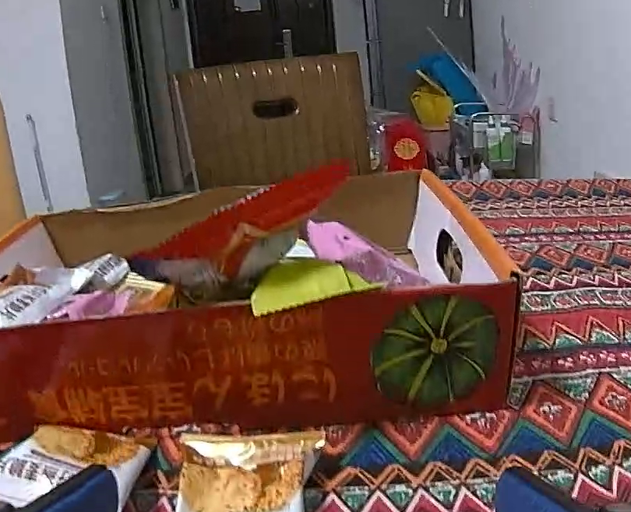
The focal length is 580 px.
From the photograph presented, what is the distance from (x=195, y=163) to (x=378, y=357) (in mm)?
976

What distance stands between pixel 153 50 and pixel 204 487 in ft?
13.230

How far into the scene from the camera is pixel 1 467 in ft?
0.630

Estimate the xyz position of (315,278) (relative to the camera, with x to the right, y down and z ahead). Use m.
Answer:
(0.000, 0.009, 0.246)

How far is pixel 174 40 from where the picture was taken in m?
4.303

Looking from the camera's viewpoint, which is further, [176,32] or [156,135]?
[176,32]

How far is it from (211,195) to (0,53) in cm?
271.7

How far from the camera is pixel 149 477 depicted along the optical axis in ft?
0.783

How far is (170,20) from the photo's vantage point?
424.2 centimetres

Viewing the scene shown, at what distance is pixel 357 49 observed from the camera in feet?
15.004

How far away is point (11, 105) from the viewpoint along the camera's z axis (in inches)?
101.81

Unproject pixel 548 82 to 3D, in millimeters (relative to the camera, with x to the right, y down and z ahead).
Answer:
(771, -601, 1775)

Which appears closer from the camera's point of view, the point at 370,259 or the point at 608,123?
the point at 370,259

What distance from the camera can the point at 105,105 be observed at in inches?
118.12

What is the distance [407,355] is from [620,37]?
1.339 meters

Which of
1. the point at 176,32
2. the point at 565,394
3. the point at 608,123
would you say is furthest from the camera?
the point at 176,32

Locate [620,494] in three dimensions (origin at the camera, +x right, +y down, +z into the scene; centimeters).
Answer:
(12.6, 9.3, 19.8)

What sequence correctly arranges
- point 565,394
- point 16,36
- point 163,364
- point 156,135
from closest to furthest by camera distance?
1. point 163,364
2. point 565,394
3. point 16,36
4. point 156,135

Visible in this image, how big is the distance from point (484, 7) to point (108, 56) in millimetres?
2033

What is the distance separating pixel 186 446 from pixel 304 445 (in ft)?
0.167

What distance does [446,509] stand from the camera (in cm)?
20.7

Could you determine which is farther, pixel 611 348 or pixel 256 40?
pixel 256 40

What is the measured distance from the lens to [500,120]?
1.858 m
